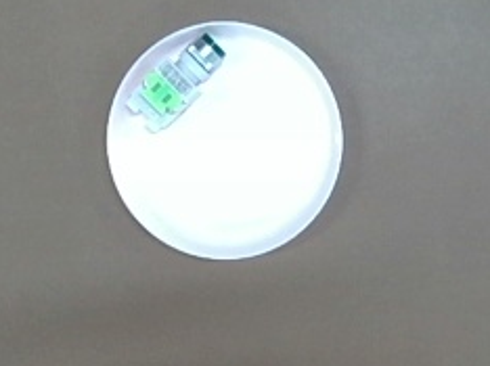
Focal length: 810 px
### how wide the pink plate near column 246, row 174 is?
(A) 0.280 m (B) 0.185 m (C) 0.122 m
B

